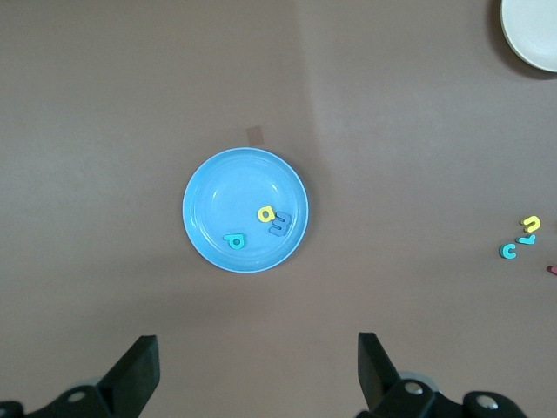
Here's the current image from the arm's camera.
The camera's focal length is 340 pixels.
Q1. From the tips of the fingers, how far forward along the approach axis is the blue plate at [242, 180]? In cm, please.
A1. 39.0 centimetres

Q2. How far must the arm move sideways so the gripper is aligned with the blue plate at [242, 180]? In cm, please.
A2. 5.3 centimetres to the left

